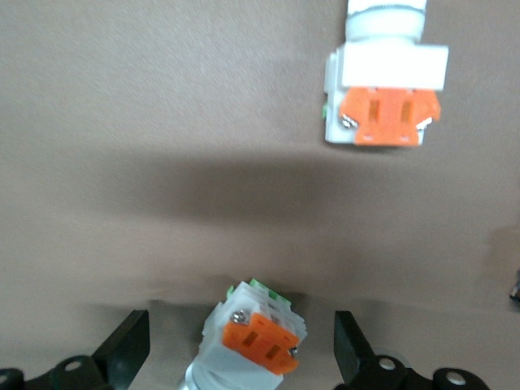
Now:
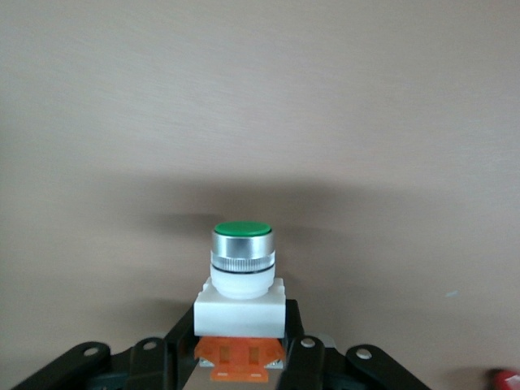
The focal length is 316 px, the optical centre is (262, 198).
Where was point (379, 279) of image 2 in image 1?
[455, 34]
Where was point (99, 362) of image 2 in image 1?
on the gripper
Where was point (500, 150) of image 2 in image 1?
out of view
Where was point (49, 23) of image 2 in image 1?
out of view
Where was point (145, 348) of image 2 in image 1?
on the gripper
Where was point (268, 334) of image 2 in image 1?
moved
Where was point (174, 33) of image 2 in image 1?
out of view
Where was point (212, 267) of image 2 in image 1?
moved
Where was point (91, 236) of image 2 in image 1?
out of view
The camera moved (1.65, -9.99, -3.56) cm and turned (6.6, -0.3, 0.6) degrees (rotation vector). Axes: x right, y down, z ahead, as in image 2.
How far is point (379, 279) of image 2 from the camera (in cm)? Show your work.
Same point in image 1: (455, 34)
Lens distortion: small
Without the rotation = (455, 34) rotated by (-6.6, 0.3, -0.6) degrees = (446, 75)
Disparity in y = 75 − 279 = -204 px
Pixels from centre = 75 − 198 = -123 px
Depth = (focal length × move down − pixels from centre × move ahead) ÷ disparity = (316 × (-9.99) − (-123) × (-3.56)) ÷ (-204) = (-3156.84 − 437.88) ÷ (-204) = -3594.72 ÷ (-204) = 17.6 cm
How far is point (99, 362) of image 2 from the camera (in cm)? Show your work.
Same point in image 1: it moves with the camera, so can't triangulate
Estimated depth ≈ 10.4 cm
